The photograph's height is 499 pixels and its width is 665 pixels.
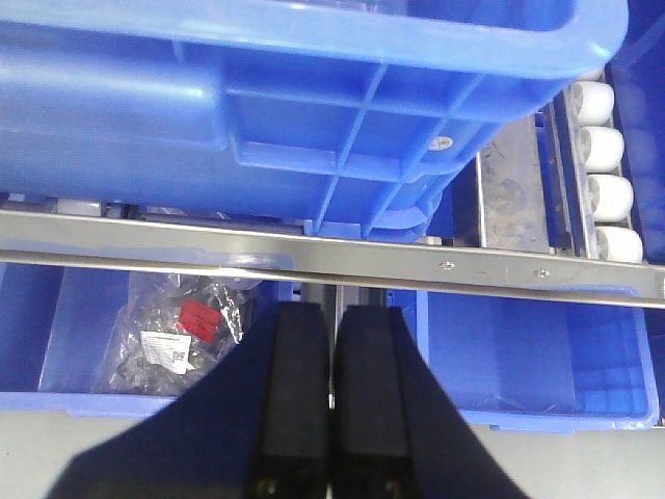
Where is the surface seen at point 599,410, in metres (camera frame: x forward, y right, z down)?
(0.787, 0.419, 0.276)

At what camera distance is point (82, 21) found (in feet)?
0.395

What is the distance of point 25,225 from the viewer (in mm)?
278

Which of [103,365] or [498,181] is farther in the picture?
[103,365]

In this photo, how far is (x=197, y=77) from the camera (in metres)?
0.141

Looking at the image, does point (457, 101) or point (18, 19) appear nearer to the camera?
point (18, 19)

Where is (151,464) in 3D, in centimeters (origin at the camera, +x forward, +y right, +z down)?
(6.5, -2.1, 3.0)

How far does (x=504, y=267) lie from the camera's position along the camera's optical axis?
0.953ft

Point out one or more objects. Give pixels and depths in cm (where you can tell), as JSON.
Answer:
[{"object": "brushed steel shelf beam", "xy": [334, 260], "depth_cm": 29.6}, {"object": "blue tray", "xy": [541, 353], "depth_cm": 85.5}, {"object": "blue crate", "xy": [312, 115], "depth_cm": 17.7}, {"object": "clear crinkled plastic bag", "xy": [183, 332]}]

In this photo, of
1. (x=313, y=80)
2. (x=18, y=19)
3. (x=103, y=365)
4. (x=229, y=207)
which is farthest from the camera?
(x=103, y=365)

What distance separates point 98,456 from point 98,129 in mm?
115

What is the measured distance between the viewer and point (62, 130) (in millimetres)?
159

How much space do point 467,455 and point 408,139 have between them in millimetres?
133

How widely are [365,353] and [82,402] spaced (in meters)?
0.595

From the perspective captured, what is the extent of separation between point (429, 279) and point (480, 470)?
0.794 feet

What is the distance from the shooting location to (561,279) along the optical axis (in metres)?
0.305

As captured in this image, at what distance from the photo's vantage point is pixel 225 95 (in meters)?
0.153

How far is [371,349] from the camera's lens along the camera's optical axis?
0.327ft
